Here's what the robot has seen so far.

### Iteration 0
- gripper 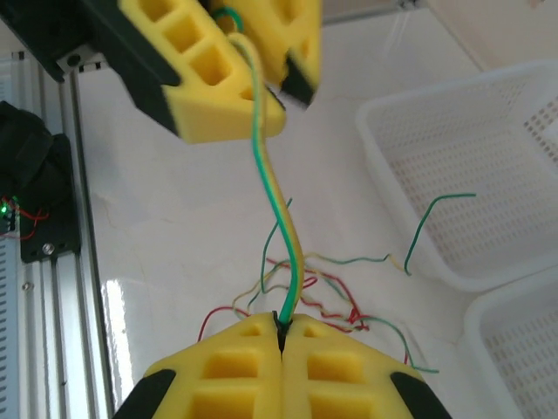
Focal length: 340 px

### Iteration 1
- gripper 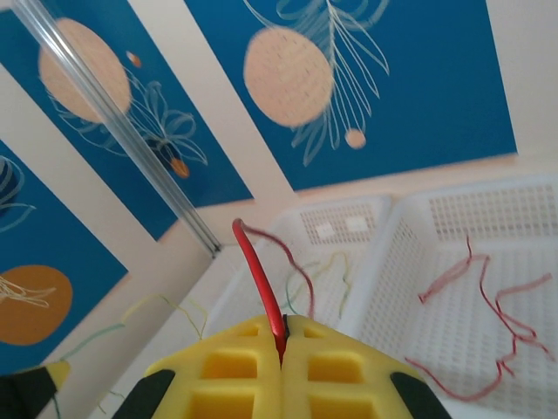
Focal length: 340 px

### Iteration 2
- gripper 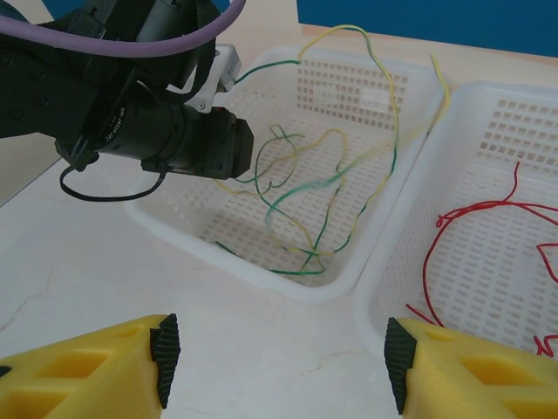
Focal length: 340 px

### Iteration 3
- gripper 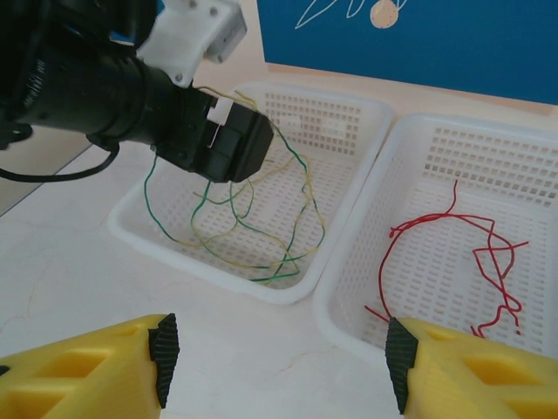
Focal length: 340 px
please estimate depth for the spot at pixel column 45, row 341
Roughly 41.4 centimetres from the viewpoint.

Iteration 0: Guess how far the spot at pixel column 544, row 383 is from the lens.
Looks like 39.2 centimetres.

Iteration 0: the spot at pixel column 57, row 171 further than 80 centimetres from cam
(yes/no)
No

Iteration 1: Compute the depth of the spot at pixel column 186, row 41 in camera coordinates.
Approximately 63.7 centimetres.

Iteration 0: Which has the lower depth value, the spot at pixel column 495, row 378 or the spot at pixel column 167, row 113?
I'd say the spot at pixel column 167, row 113.

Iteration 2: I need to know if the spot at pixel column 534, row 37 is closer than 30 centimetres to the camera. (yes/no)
No

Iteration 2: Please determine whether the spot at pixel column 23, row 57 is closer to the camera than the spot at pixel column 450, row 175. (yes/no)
Yes

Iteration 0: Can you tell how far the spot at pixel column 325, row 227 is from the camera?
Estimated at 47.8 centimetres.

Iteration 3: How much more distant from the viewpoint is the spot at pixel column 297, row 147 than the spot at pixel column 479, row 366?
It's 52.0 centimetres farther away.

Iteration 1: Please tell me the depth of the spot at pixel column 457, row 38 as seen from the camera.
I'd estimate 43.7 centimetres.

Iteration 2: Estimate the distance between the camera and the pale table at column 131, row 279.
Somewhere near 42.7 centimetres.

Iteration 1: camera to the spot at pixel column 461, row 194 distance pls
The depth is 53.0 centimetres.

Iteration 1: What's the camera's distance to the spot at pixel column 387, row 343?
Approximately 45.6 centimetres.

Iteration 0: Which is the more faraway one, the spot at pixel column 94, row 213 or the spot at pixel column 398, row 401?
The spot at pixel column 94, row 213 is farther.

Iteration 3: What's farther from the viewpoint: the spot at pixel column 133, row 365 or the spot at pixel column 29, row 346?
The spot at pixel column 29, row 346 is deeper.

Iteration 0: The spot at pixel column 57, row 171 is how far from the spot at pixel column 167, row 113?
About 42.6 centimetres, straight-line.

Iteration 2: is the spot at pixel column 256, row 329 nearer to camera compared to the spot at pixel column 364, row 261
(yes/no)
No

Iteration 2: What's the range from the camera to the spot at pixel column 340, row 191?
Around 45.2 centimetres.

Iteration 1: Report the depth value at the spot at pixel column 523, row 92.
Around 44.0 centimetres.

